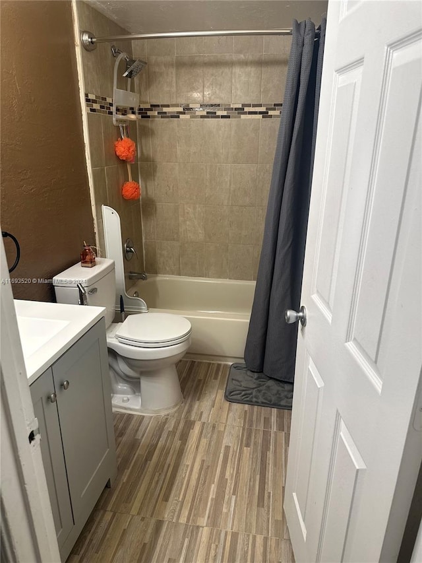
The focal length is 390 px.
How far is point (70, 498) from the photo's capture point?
1.34 m

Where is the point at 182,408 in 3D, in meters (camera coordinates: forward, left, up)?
(2.24, 0.17, -0.73)

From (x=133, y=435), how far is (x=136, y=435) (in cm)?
1

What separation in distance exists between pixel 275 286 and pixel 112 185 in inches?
48.2

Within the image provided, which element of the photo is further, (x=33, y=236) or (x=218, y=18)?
(x=218, y=18)

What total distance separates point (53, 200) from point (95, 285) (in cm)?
46

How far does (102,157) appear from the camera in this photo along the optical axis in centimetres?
231

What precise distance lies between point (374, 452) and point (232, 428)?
1446mm

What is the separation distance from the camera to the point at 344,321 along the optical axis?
89 centimetres

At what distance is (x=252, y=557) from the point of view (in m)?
1.44

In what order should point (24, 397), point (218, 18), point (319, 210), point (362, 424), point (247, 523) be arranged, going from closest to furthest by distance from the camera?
point (24, 397) < point (362, 424) < point (319, 210) < point (247, 523) < point (218, 18)

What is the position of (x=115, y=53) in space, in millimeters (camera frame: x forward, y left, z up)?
(2389, 589, 1407)

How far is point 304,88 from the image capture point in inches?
74.8

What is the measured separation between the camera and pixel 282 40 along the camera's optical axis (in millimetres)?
2602

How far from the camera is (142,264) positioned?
128 inches

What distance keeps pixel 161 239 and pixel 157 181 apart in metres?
0.46

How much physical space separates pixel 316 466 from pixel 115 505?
3.18ft

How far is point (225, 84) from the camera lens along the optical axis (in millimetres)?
2732

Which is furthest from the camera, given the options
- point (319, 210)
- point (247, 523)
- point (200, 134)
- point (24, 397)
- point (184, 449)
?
point (200, 134)

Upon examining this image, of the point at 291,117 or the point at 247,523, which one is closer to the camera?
the point at 247,523

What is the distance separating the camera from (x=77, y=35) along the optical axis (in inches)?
77.9

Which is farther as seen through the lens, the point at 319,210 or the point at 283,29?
the point at 283,29

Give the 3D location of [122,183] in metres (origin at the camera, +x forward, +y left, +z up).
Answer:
(2.66, 0.61, 0.67)
